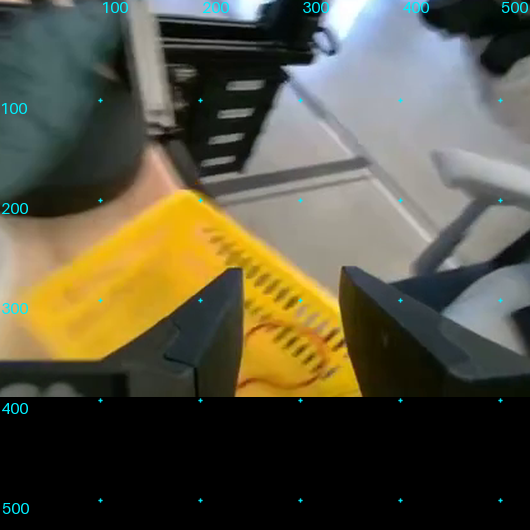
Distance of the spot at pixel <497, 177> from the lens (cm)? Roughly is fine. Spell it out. seventy-six centimetres
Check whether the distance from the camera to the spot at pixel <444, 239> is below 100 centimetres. yes
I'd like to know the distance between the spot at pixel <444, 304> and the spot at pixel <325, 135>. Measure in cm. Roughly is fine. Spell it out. one hundred forty-eight centimetres
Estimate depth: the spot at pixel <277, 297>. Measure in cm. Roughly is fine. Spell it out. twenty-three centimetres
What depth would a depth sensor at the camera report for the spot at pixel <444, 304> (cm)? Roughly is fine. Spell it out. sixty-eight centimetres
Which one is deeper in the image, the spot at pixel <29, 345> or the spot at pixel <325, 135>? the spot at pixel <325, 135>
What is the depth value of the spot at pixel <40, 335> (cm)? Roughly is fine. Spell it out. sixteen centimetres
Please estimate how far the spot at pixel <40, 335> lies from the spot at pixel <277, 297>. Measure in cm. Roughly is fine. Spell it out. twelve centimetres
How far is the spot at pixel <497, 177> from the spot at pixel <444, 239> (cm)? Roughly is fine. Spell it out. sixteen centimetres
